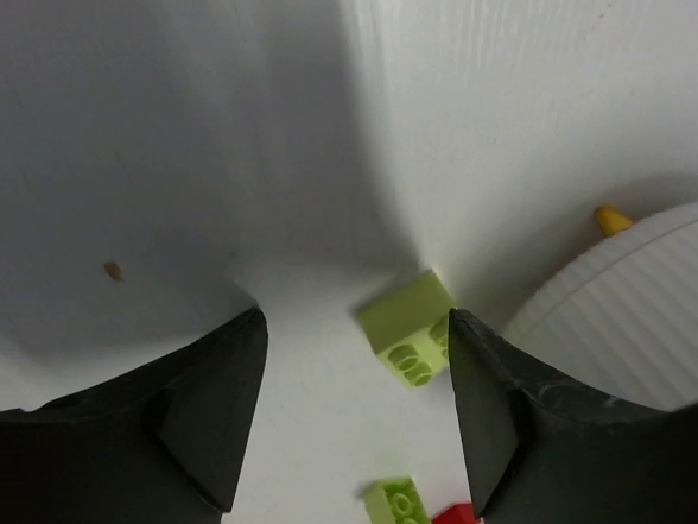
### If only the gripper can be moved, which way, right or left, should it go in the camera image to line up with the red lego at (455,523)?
right

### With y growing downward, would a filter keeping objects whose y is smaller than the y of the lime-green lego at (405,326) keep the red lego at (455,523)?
no

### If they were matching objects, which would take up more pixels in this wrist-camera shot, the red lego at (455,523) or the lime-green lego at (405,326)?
the lime-green lego

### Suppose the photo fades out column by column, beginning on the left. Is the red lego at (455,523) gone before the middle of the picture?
no

